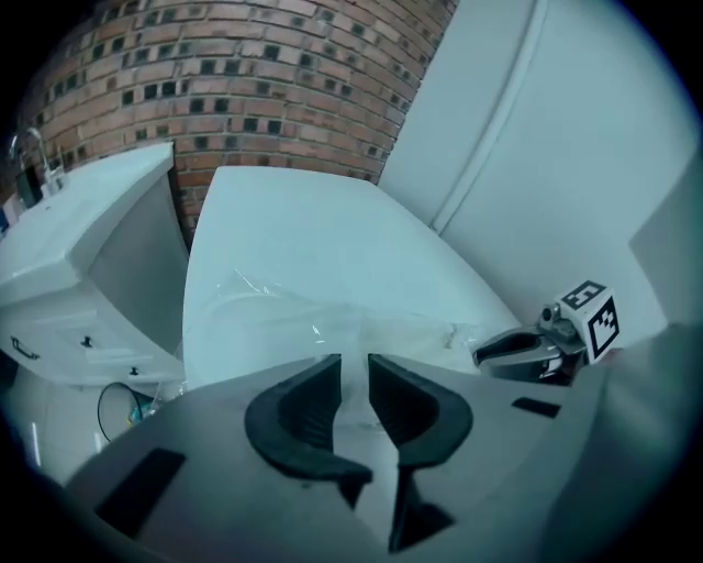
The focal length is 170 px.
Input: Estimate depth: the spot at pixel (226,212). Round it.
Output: 24 centimeters or so.
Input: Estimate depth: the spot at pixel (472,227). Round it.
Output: 45 centimeters or so.
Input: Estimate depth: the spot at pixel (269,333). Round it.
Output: 14 centimeters or so.
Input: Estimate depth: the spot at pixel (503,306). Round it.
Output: 35 centimeters or so.
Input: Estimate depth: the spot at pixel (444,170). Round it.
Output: 48 centimeters or so.
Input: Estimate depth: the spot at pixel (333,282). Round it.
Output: 21 centimeters or so.
